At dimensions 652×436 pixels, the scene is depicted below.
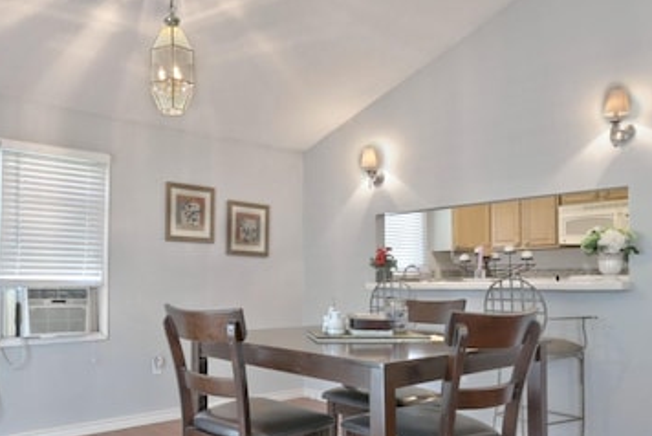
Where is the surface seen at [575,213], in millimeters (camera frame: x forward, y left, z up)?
(4984, -1964, 18)

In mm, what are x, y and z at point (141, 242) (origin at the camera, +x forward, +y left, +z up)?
(4166, 1389, -188)

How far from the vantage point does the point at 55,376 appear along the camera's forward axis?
361 cm

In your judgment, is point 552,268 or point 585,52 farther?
point 552,268

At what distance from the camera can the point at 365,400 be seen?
2354mm

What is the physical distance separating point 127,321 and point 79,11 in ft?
6.94

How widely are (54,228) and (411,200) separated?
2.64 meters

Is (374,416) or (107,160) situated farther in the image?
(107,160)

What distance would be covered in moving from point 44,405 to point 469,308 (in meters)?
2.97

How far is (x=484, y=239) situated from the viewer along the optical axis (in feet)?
18.1

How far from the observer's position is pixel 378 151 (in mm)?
4834

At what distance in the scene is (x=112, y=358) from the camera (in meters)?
3.93

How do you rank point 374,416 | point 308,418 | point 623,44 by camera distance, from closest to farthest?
point 374,416
point 308,418
point 623,44

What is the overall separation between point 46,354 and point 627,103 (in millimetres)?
3854

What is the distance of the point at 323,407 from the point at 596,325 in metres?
2.09

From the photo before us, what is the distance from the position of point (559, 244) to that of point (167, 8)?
3671 millimetres

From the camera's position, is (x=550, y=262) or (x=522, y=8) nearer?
(x=522, y=8)

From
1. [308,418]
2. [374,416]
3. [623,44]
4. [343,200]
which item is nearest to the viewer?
[374,416]

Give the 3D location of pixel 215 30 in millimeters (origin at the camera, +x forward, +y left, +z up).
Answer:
(3553, 697, 1147)

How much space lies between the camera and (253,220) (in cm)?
494

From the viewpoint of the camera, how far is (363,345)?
79.8 inches

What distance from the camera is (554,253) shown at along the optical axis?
17.9ft

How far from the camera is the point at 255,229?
195 inches
